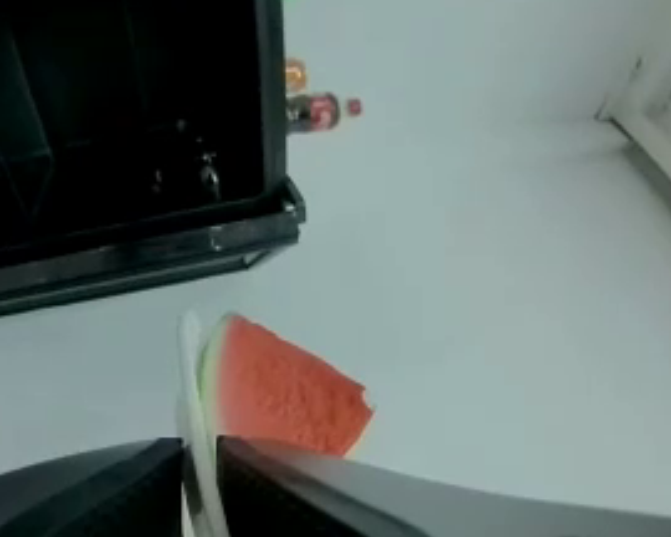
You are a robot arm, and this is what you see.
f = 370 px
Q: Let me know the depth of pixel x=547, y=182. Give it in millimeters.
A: 1289 mm
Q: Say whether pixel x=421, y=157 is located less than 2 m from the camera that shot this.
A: yep
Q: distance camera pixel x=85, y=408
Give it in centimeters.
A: 65.6 cm
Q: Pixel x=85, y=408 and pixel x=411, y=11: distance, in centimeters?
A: 116.2 cm
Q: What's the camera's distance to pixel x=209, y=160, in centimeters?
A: 52.5 cm
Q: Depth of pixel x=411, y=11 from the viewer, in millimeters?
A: 802 mm
